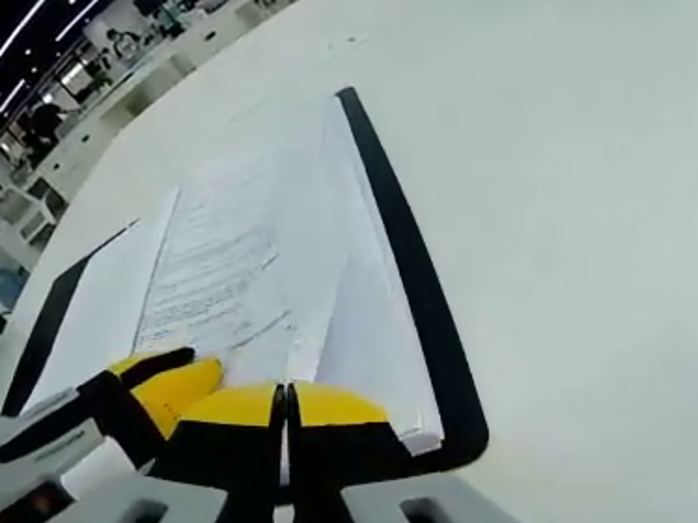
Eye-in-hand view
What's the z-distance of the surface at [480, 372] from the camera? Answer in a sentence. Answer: The z-distance from the camera to the surface at [480, 372] is 0.141 metres.
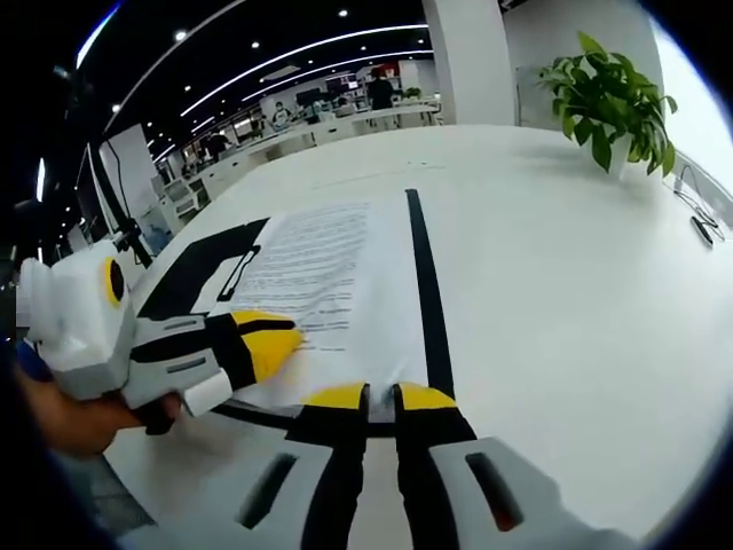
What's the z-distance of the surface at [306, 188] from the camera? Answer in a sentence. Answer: The z-distance from the camera to the surface at [306, 188] is 0.461 metres.
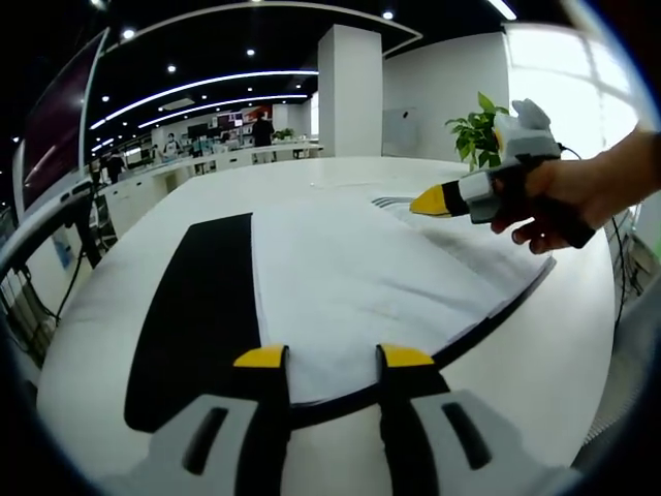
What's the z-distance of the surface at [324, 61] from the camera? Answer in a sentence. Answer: The z-distance from the camera to the surface at [324, 61] is 2.223 metres.
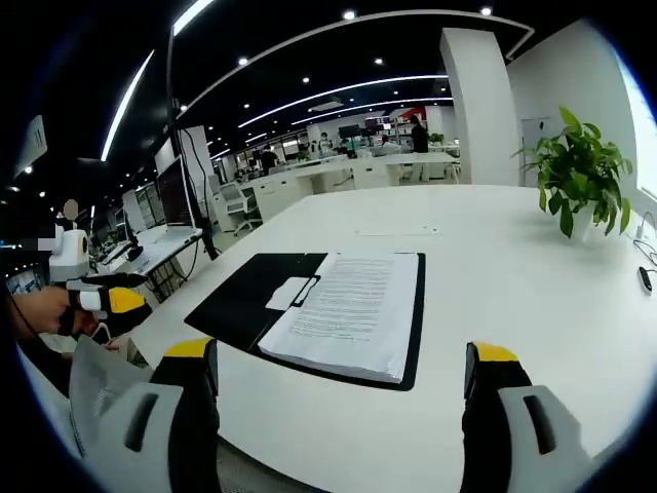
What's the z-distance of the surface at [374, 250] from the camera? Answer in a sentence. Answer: The z-distance from the camera to the surface at [374, 250] is 0.523 metres.
